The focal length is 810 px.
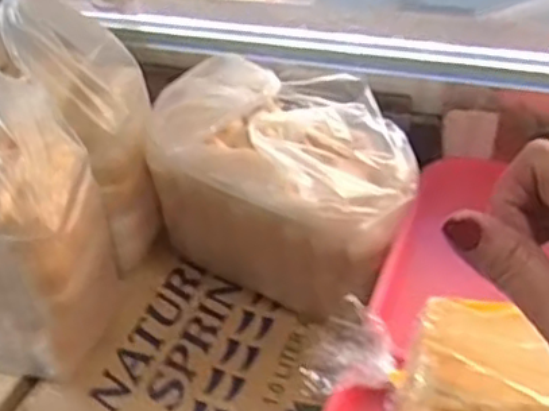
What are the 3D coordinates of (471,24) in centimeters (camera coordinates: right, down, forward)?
(25.1, -23.2, 105.4)

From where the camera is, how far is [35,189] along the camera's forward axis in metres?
0.688

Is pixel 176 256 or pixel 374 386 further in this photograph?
pixel 176 256

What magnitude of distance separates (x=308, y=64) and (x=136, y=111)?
0.208 m

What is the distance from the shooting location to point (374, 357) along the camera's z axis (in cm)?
63.4

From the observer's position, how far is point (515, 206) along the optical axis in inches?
12.28

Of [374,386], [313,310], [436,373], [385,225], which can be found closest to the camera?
[436,373]

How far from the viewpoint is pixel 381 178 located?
2.528 feet

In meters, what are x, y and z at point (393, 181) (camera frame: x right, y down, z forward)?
(0.111, -0.023, 0.772)

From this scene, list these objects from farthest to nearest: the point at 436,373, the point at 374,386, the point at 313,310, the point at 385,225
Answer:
the point at 313,310
the point at 385,225
the point at 374,386
the point at 436,373

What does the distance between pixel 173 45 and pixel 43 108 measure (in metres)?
0.254

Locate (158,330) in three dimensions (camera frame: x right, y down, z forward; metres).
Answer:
(-0.124, 0.134, 0.860)

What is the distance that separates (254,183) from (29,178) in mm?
207

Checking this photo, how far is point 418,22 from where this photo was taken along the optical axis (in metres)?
1.100

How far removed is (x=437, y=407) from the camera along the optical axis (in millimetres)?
548

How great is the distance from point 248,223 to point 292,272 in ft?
0.232

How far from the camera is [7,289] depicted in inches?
28.51

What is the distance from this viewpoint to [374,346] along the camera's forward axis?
0.634 meters

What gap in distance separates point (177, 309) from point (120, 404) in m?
0.135

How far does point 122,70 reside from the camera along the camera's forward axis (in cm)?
83.8

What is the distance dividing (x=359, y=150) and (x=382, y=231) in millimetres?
79

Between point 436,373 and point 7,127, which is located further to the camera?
point 7,127

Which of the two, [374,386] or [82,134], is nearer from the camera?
[374,386]
